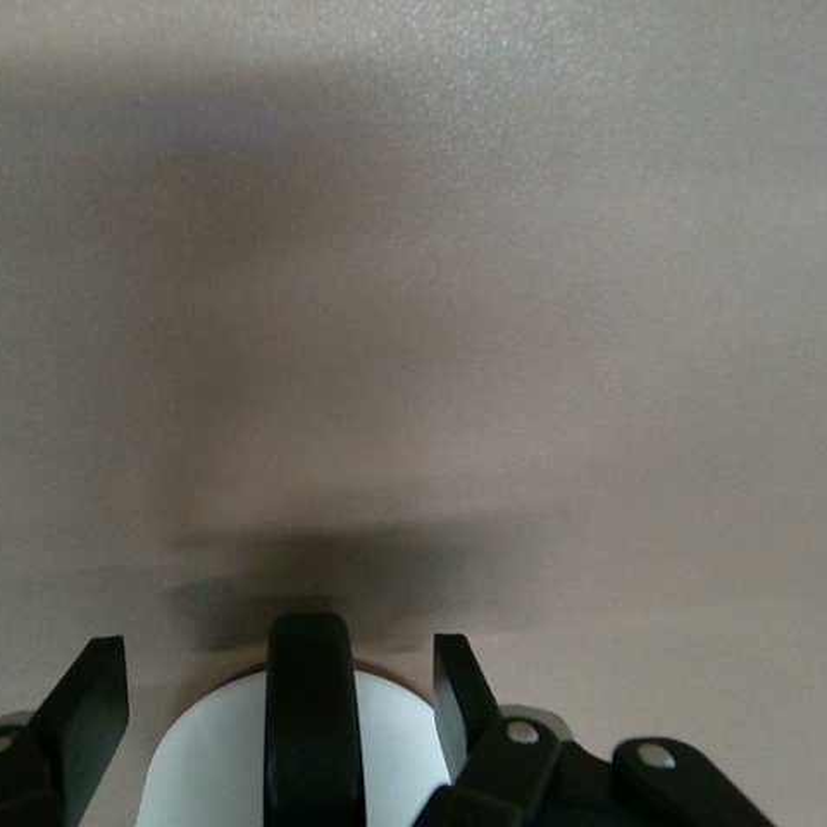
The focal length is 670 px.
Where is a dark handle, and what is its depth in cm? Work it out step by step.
Location: (316, 724)
Endpoints: (265, 723), (358, 718)
Span in the image = sqrt((358 - 265)**2 + (723 - 718)**2) = 93 px
Actual span ~ 1.7 cm
Distance = focal length * actual span / span in the image = 670 * 1.7 / 93 = 12.2 cm
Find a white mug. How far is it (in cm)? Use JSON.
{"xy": [200, 758], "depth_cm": 15.4}
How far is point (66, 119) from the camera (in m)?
0.125
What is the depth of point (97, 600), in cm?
16.8
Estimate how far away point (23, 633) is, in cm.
17.2
